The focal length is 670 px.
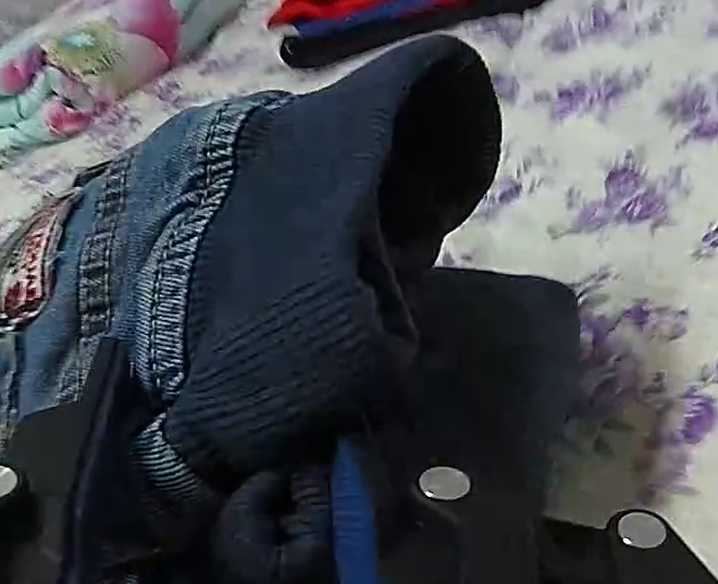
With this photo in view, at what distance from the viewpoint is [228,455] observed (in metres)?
0.101

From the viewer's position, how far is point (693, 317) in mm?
196

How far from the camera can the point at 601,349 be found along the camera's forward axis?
8.01 inches

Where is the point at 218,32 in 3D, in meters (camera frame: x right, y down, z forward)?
(-0.179, -0.340, 0.819)

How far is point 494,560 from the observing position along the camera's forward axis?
7.1cm

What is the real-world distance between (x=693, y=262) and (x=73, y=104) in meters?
0.634

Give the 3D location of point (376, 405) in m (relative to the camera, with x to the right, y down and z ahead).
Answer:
(0.003, 0.017, 0.103)

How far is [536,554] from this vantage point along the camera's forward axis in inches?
2.83

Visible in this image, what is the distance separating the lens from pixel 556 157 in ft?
1.004

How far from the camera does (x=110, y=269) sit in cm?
12.5

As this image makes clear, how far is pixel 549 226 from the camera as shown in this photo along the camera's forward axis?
0.881ft

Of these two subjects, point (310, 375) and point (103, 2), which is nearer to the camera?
point (310, 375)

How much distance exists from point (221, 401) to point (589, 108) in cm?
28.6

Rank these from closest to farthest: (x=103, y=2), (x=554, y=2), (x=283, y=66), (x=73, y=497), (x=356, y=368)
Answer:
(x=73, y=497), (x=356, y=368), (x=554, y=2), (x=283, y=66), (x=103, y=2)

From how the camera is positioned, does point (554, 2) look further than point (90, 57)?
No

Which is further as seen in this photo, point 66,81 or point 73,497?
point 66,81

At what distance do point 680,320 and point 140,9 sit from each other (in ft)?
2.324

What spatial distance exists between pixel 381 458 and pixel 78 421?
0.140 feet

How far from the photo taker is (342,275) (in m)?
0.102

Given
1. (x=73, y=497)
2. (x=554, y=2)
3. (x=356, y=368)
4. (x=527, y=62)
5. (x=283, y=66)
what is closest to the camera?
(x=73, y=497)

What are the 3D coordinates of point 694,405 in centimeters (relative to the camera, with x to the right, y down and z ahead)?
(9.5, 3.4, 17.1)

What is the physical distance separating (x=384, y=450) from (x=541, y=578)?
2.9cm

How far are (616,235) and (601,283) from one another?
0.097 ft
